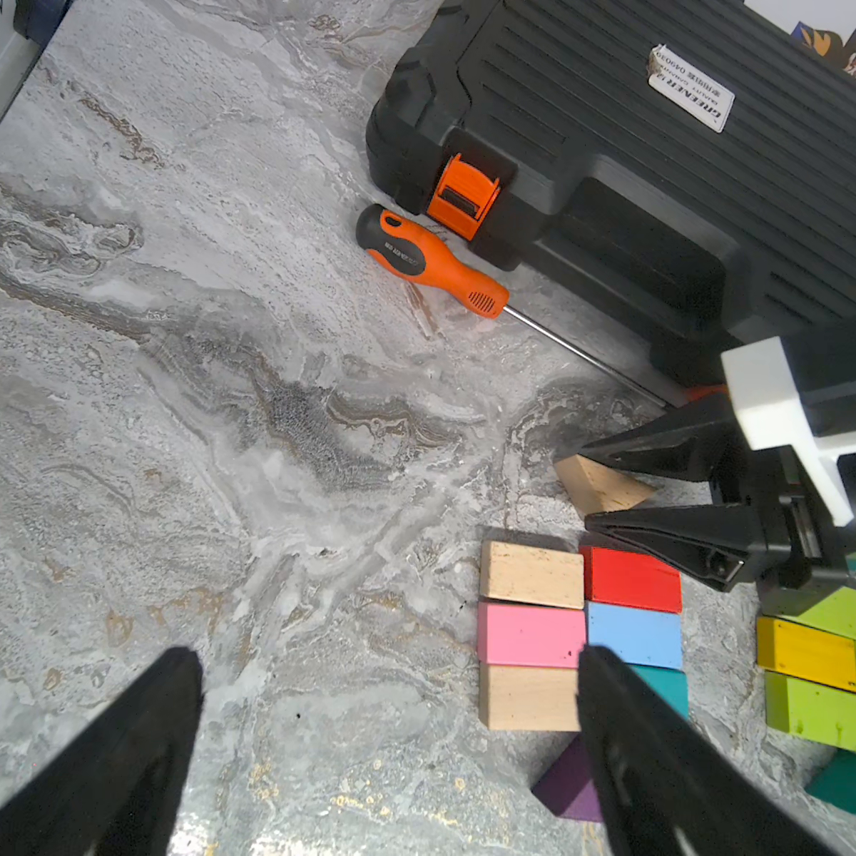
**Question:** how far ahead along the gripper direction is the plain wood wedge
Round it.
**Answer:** 18 centimeters

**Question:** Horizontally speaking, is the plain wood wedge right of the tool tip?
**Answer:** yes

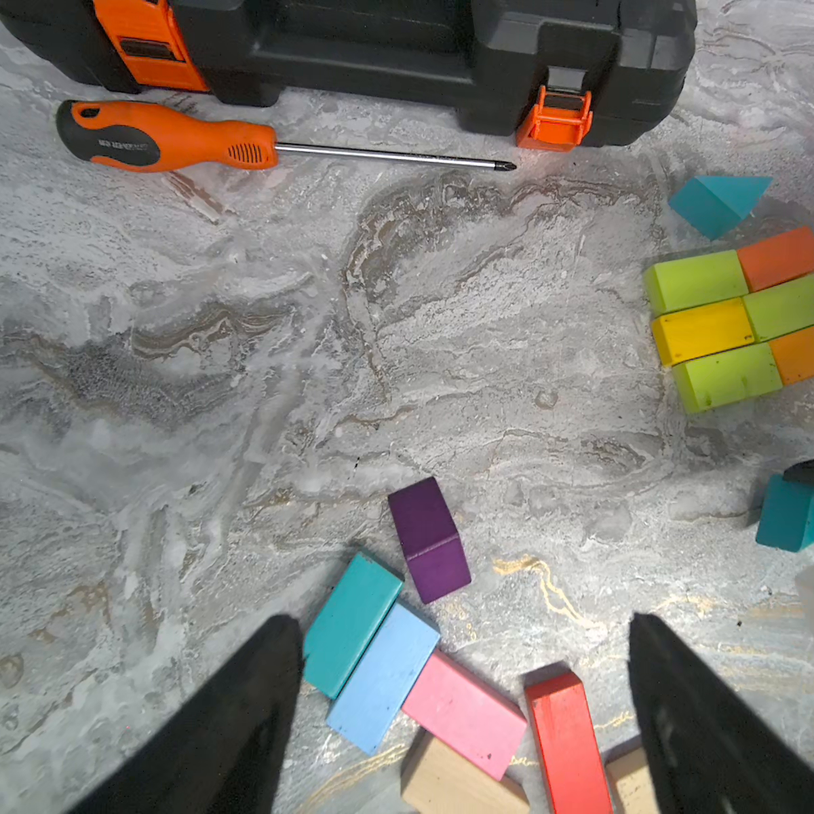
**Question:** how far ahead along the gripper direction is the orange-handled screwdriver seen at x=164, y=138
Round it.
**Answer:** 22 centimeters

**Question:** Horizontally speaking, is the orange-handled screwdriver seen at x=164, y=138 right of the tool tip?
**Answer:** no

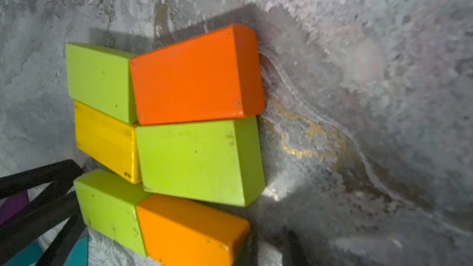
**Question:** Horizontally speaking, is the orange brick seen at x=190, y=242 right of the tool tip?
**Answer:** no

